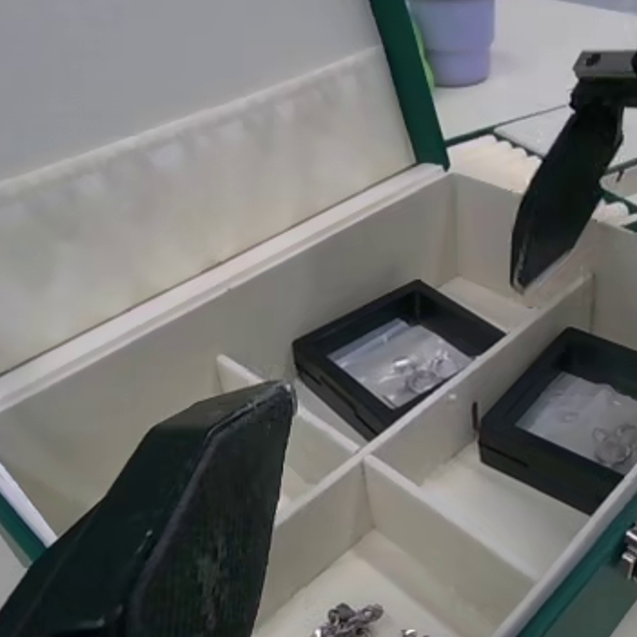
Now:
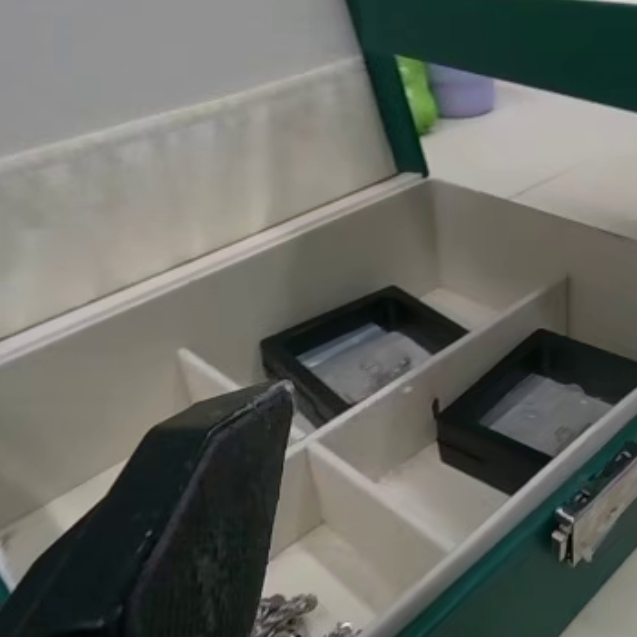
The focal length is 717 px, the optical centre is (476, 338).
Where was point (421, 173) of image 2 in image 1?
[442, 165]
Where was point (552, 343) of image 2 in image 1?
[580, 341]
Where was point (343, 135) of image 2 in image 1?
[366, 128]
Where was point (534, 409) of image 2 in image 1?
[569, 410]
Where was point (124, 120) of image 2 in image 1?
[154, 124]
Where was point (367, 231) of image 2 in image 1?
[392, 226]
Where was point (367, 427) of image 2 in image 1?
[415, 435]
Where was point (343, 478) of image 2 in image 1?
[401, 491]
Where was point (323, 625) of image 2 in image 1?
[389, 632]
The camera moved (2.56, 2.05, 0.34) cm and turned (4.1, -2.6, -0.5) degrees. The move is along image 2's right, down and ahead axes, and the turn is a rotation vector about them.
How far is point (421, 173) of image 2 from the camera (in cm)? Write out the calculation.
Same point in image 1: (442, 165)
Lens distortion: small
Without the rotation = (442, 165) rotated by (-4.1, 2.6, 0.5) degrees = (476, 218)
Parallax in x = 476 - 421 = 55 px
Pixels from centre = 476 - 476 = 0 px
Depth = (focal length * move right - pixels from centre * move ahead) / parallax = (717 * 2.56 - 0 * 0.34) / 55 = (1835.52 - 0) / 55 = 1835.52 / 55 = 33.4 cm
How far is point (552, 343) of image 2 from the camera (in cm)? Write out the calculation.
Same point in image 1: (580, 341)
Lens distortion: small
Without the rotation = (580, 341) rotated by (-4.1, 2.6, 0.5) degrees = (614, 394)
Parallax in x = 614 - 552 = 62 px
Pixels from centre = 614 - 476 = 138 px
Depth = (focal length * move right - pixels from centre * move ahead) / parallax = (717 * 2.56 - 138 * 0.34) / 62 = (1835.52 - 46.92) / 62 = 1788.6 / 62 = 28.8 cm
